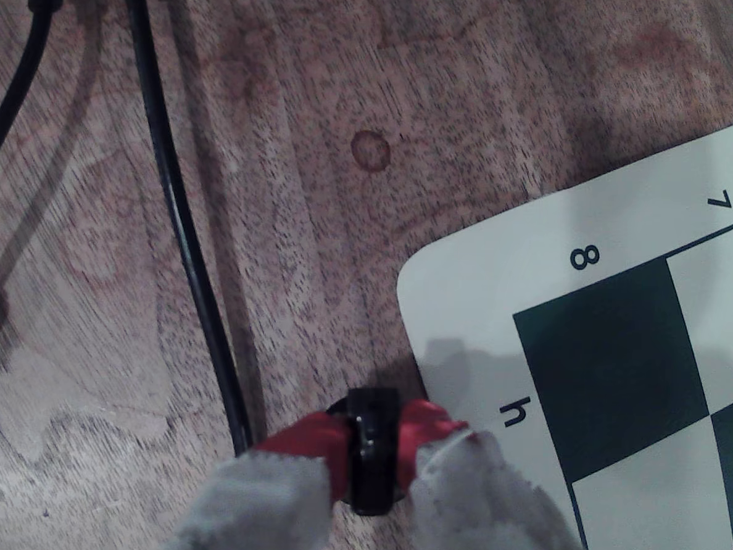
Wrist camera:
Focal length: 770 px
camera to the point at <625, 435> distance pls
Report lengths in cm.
Along the camera's viewing axis, the point at <625, 435> is 14.9 centimetres out.
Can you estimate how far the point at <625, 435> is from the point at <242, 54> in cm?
The point at <625, 435> lies at a distance from the point at <242, 54> of about 11.4 centimetres.
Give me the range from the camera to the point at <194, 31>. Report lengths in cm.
As far as I can tell, the point at <194, 31> is 15.4 centimetres from the camera.
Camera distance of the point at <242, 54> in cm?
The depth of the point at <242, 54> is 15.4 centimetres.
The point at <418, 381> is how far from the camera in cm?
The point at <418, 381> sits 14.9 centimetres from the camera.
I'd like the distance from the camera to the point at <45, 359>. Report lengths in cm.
The point at <45, 359> sits 14.8 centimetres from the camera.
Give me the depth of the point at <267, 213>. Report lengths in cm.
The camera depth at the point at <267, 213> is 15.1 centimetres.
